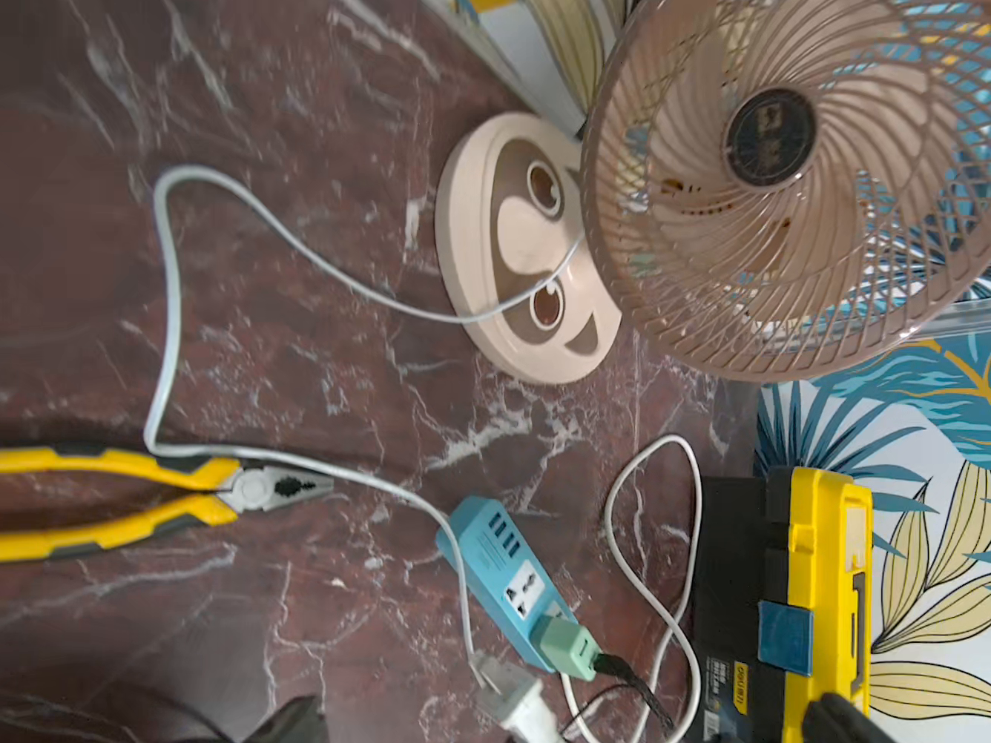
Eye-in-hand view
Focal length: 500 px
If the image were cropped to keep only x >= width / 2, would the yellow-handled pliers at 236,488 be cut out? yes
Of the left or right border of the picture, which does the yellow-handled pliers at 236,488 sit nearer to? left
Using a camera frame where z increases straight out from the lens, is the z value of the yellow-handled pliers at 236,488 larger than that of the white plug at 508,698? yes
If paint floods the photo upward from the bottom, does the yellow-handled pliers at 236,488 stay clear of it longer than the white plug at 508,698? yes
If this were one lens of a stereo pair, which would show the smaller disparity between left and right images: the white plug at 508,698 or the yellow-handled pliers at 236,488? the yellow-handled pliers
